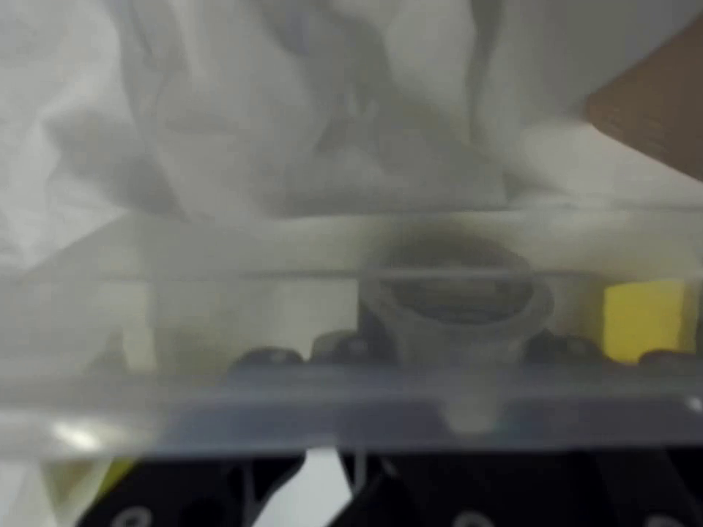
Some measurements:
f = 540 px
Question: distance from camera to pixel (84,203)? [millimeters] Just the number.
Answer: 159

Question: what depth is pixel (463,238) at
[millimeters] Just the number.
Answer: 163

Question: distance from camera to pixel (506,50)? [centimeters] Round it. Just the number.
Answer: 14

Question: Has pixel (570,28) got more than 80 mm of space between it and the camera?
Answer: yes

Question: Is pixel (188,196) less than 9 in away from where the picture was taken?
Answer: yes

